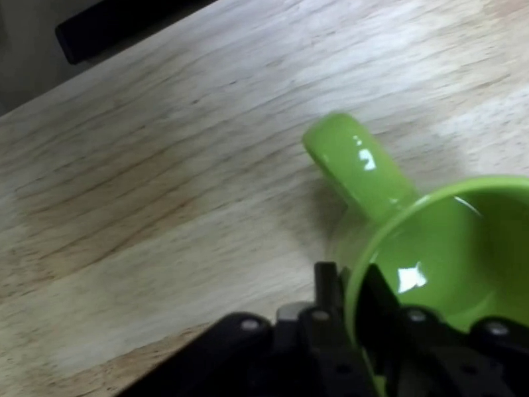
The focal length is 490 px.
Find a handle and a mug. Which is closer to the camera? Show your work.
Handle: at (360, 170), depth ≈ 17.1 cm
Mug: at (496, 247), depth ≈ 21.7 cm
Compare the depths: 17.1 < 21.7
Answer: handle
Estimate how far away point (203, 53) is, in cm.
23.1
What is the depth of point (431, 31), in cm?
21.7
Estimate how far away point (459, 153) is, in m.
0.224
